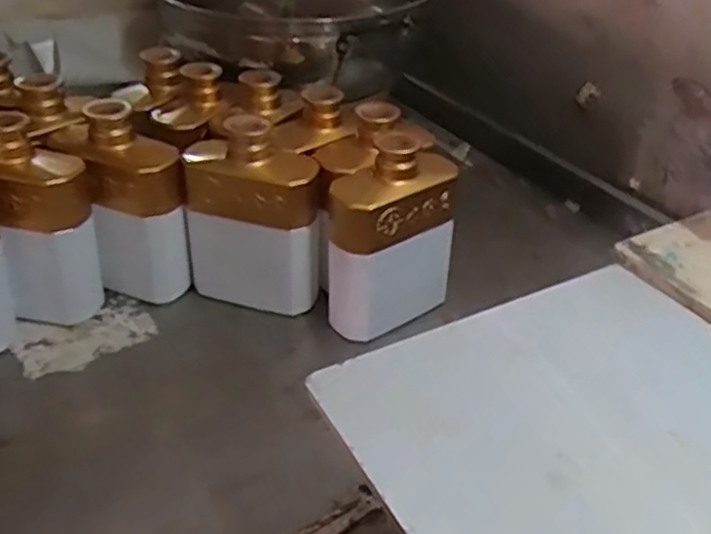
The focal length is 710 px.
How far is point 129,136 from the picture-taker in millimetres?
599

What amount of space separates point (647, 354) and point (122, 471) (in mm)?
381

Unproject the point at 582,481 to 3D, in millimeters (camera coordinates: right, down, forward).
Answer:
(176, 166, 548)

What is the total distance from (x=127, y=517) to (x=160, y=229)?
23.2 cm

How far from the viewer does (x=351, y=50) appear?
696mm

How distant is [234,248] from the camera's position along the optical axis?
0.600 meters

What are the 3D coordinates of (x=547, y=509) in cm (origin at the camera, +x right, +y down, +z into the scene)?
(15.0, 18.8, 55.2)

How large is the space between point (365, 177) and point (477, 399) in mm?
190

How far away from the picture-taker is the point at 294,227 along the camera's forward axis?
0.584m

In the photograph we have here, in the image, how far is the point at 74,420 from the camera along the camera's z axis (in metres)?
0.542

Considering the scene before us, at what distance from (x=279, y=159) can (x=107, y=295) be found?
7.99 inches

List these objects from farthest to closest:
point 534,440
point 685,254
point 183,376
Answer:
point 183,376 → point 534,440 → point 685,254

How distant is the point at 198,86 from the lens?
0.628 metres

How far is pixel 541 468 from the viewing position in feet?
1.762

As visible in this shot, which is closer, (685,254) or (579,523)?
(685,254)

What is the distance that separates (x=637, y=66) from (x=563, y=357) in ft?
1.146

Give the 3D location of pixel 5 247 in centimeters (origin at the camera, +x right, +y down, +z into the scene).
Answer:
(-27.2, -1.5, 56.5)

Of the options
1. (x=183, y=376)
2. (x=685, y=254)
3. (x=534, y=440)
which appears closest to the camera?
(x=685, y=254)

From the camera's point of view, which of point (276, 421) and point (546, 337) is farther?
point (276, 421)

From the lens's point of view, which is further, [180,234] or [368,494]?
[180,234]

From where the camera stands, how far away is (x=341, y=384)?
40.6cm

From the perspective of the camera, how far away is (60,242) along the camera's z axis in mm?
587

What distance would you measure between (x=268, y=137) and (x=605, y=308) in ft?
0.944
